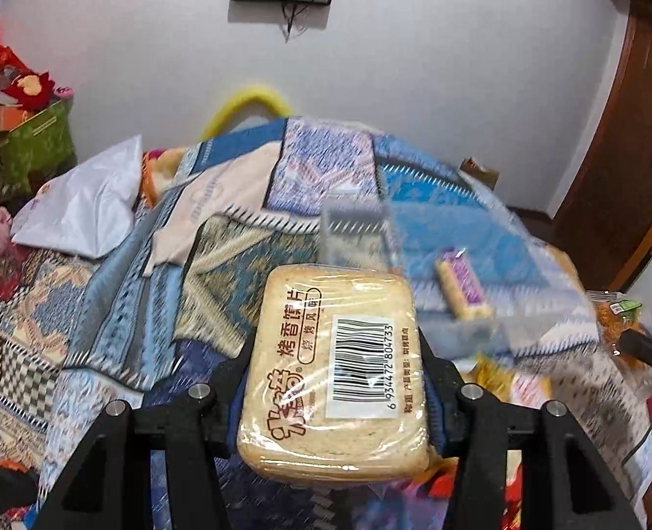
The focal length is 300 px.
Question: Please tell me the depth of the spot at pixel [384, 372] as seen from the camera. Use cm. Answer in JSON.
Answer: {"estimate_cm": 8.3}

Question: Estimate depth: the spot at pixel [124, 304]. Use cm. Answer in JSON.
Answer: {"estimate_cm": 28.9}

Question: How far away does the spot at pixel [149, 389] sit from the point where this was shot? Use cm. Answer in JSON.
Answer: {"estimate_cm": 23.5}

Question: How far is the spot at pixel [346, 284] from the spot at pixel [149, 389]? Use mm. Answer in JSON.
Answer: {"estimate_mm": 249}

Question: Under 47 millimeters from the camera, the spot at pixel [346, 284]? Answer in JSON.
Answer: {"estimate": false}

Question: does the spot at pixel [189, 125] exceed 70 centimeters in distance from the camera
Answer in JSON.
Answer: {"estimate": true}

